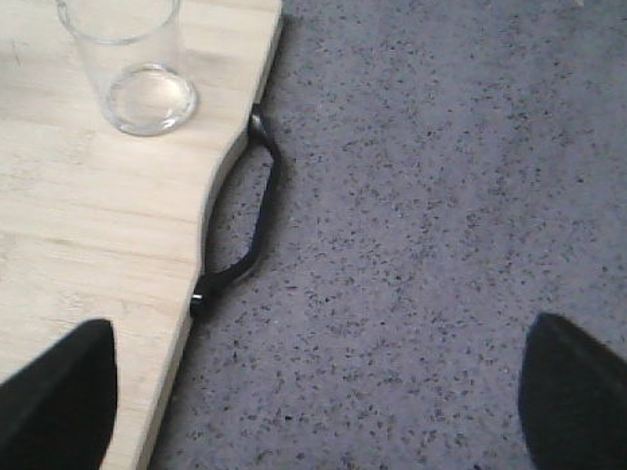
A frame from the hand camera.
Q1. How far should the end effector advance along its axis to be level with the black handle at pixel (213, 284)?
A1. Approx. 13.8 centimeters.

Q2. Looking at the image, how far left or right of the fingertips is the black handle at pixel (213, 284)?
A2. It's 4.7 centimeters to the left.

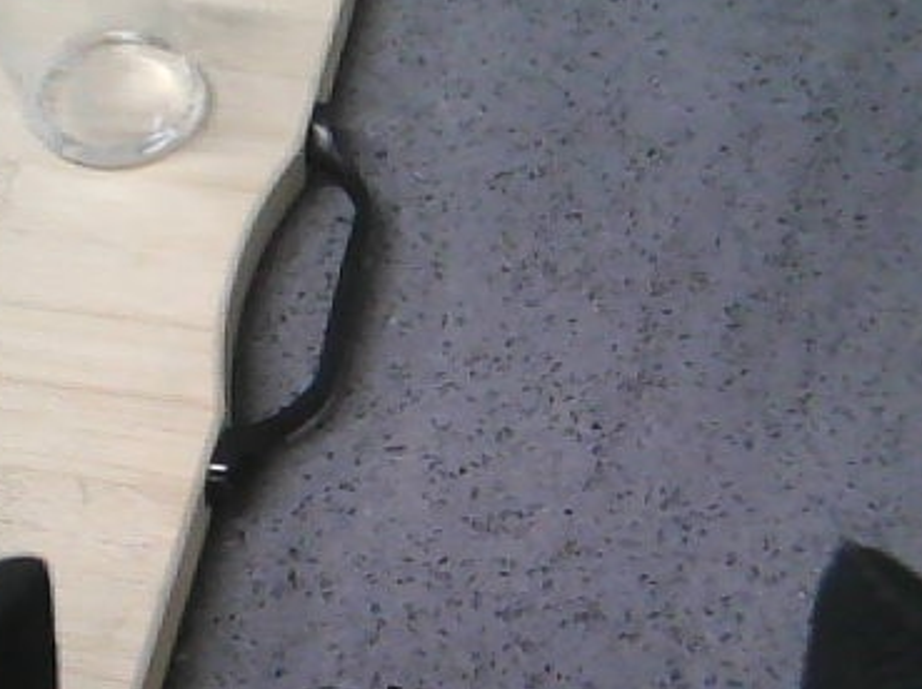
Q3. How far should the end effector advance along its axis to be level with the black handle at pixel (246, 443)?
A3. Approx. 13.8 centimeters.

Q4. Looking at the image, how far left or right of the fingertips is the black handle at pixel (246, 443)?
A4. It's 4.3 centimeters to the left.

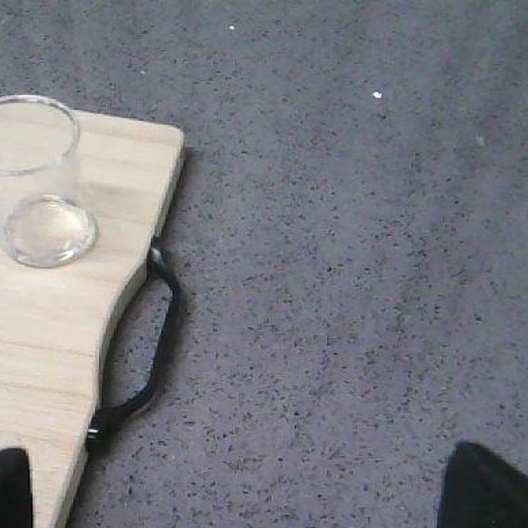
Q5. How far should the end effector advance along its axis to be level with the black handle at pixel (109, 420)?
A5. Approx. 13.6 centimeters.

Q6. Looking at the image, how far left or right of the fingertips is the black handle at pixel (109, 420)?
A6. It's 5.4 centimeters to the left.

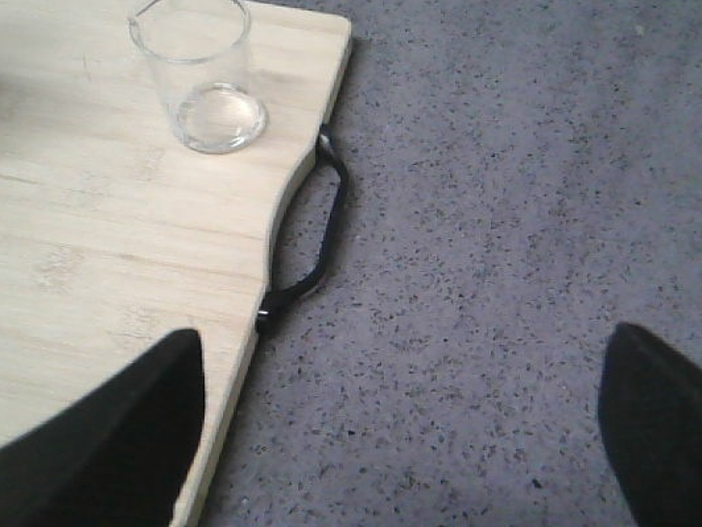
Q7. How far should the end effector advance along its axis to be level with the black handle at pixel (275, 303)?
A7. Approx. 13.5 centimeters.

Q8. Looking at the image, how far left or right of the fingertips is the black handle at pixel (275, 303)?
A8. It's 5.6 centimeters to the left.

